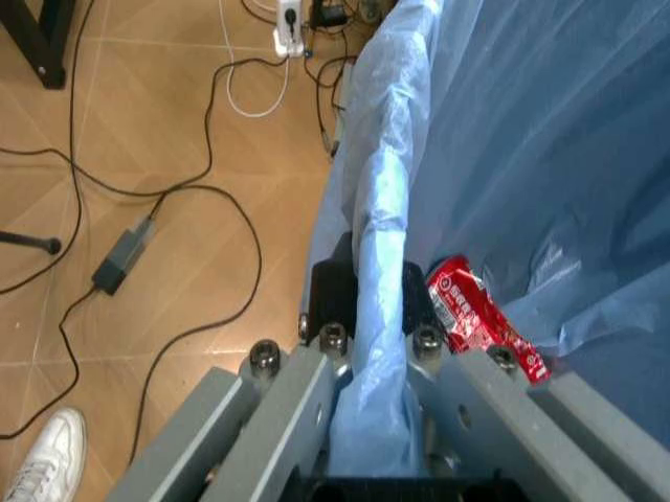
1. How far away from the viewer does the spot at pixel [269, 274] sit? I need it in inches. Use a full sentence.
The spot at pixel [269, 274] is at a depth of 37.2 inches.
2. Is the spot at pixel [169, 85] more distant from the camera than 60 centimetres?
Yep
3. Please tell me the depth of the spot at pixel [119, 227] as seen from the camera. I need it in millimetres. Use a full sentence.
Looking through the camera, the spot at pixel [119, 227] is about 921 millimetres away.
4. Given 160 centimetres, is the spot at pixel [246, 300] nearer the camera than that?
Yep
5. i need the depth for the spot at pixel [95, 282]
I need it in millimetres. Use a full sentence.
The depth of the spot at pixel [95, 282] is 840 millimetres.
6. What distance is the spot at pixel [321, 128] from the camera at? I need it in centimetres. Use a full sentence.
The distance between the lens and the spot at pixel [321, 128] is 111.7 centimetres.
